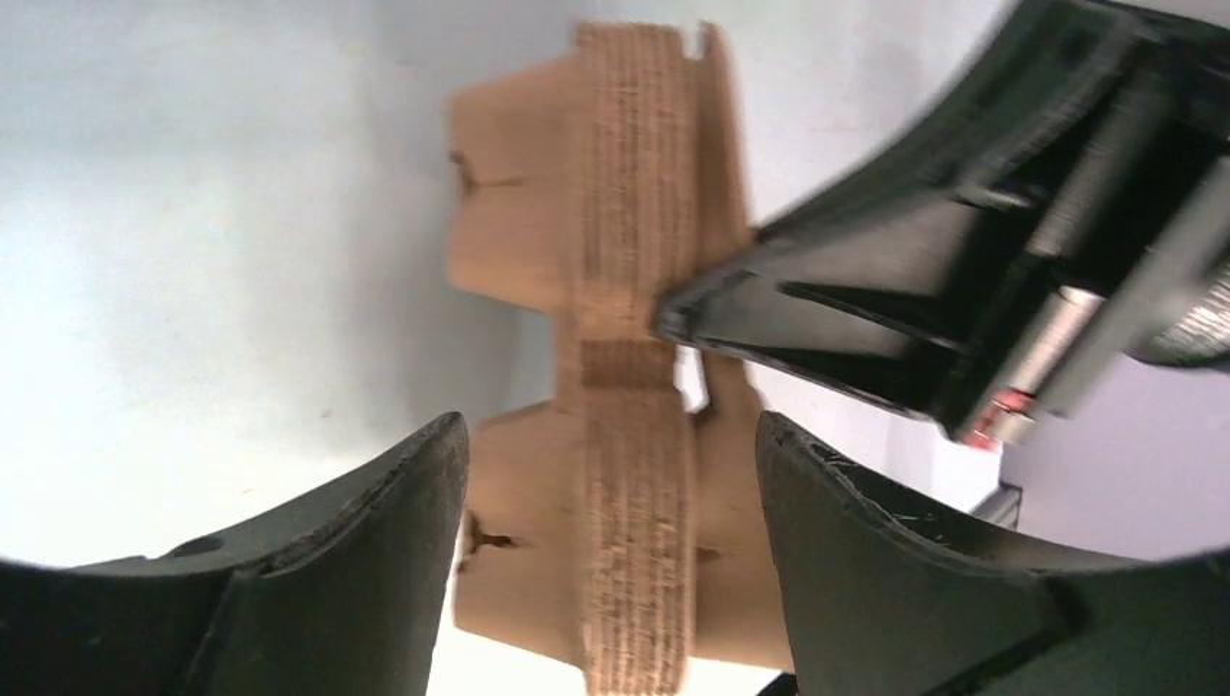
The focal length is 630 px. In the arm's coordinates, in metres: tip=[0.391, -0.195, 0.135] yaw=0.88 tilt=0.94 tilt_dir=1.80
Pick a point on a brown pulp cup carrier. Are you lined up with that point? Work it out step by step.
Brown pulp cup carrier: at (617, 579)
Going straight down, the gripper lands at: (411, 353)
Error right in the picture ≈ 0.005 m
Error up in the picture ≈ -0.045 m
Picture right, in the arm's axes = (cos(yaw), sin(yaw)) = (cos(0.88), sin(0.88)) = (0.637, 0.771)
Picture up, in the arm's axes = (-sin(yaw), cos(yaw)) = (-0.771, 0.637)
Move = error right · picture right + error up · picture up = 0.005 · (0.637, 0.771) + (-0.045) · (-0.771, 0.637) = (0.038, -0.025) m
New position = tip + move = (0.391, -0.195) + (0.038, -0.025) = (0.429, -0.220) m
Distance to move = √(0.038² + (-0.025)²) = 0.045 m
Lined up (within 0.02 m)? 0.045 ≥ 0.02, so no
